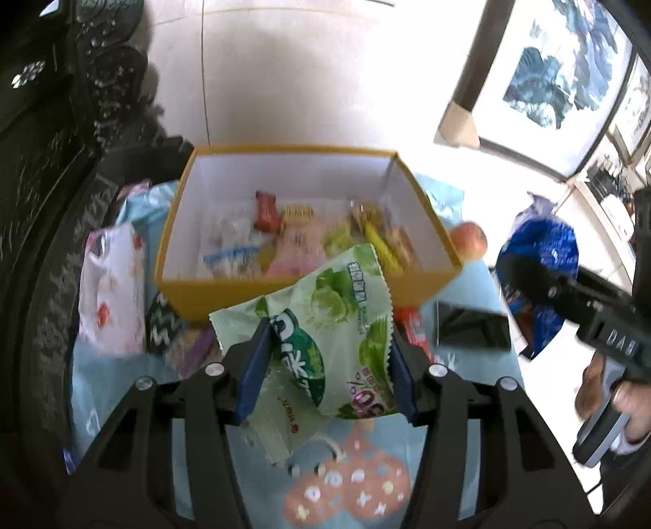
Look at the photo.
Q1. What's the depth of the red wrapper at <414, 330> in this frame in centimeters? Roughly is fine. Number only.
A1. 31

Q2. the depth at the green snack bag at <325, 325> in centimeters? Roughly is fine. Number only.
A2. 11

Q3. Which is further into the scene, the zigzag-patterned packet at <162, 325> or the spot at <484, 82>?
A3. spot at <484, 82>

Q4. Roughly how far is the red wrapper at <414, 330> from the green snack bag at <325, 325> in the actual scene in centimeters? Roughly is fine. Number only.
A4. 25

Q5. Which of the yellow box at <228, 294> and the spot at <354, 229> is at the front, depth-wise?
A5. yellow box at <228, 294>

